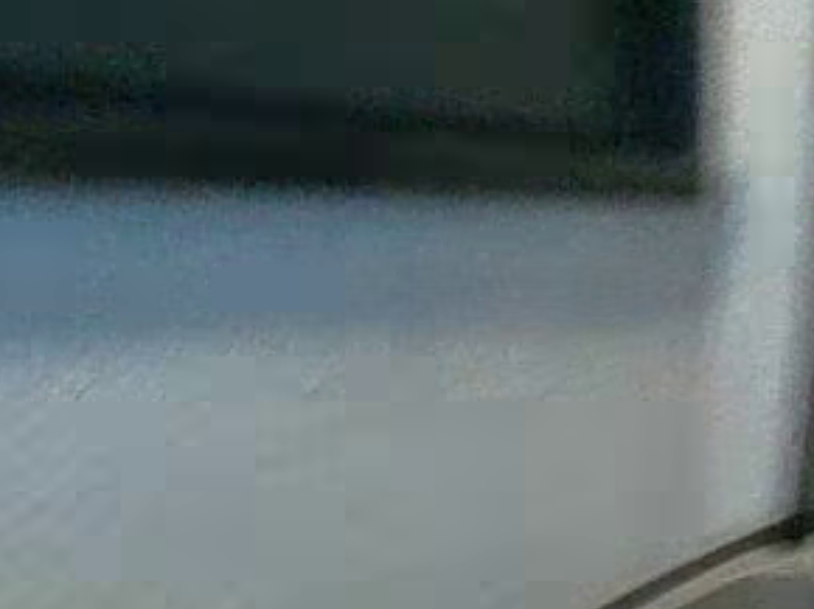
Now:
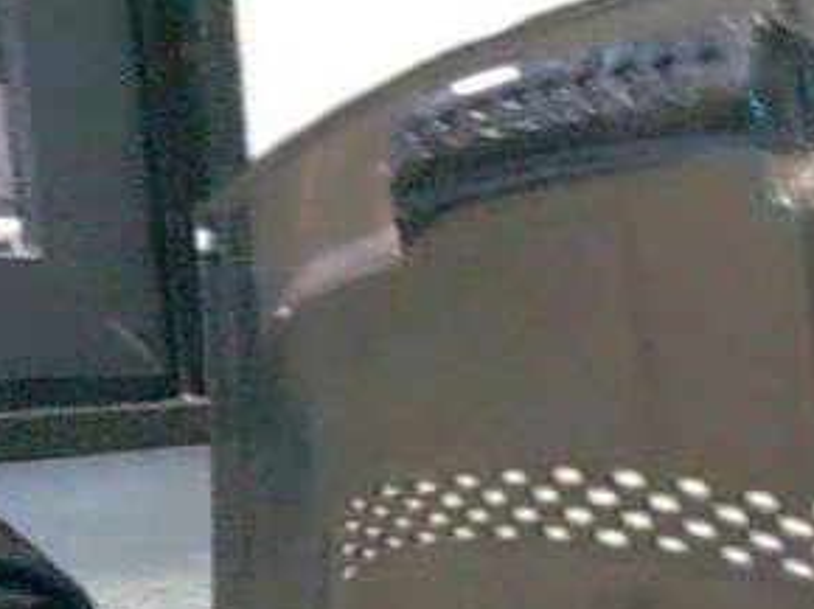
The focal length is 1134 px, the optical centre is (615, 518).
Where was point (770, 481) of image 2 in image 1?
out of view
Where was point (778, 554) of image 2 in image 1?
out of view
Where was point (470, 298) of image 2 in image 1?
out of view
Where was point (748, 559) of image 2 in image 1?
out of view
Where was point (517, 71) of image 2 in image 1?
out of view
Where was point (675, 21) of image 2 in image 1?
out of view
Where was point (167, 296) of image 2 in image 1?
[626, 48]
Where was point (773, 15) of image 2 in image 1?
out of view
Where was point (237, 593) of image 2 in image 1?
out of view
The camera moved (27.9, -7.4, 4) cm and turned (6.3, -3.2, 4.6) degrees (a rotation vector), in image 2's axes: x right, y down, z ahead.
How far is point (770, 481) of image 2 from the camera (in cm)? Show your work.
Same point in image 1: out of view, so can't triangulate
Depth by eye: about 30.1 cm
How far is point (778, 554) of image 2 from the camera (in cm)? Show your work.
Same point in image 1: out of view, so can't triangulate
Depth by eye: about 30.6 cm
